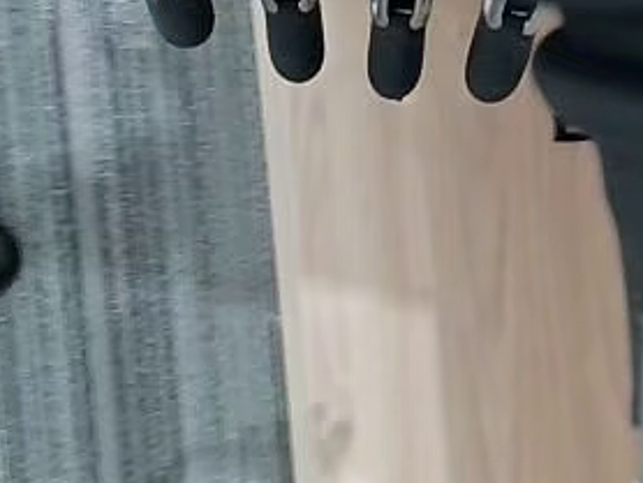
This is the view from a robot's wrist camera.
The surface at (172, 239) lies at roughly 57 centimetres from the camera.
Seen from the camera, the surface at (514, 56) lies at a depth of 16 centimetres.
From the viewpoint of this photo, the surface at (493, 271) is 56 centimetres away.
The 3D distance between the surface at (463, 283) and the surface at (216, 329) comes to 20 centimetres.
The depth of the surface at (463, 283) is 56 centimetres.
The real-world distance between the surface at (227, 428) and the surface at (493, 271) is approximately 24 centimetres.
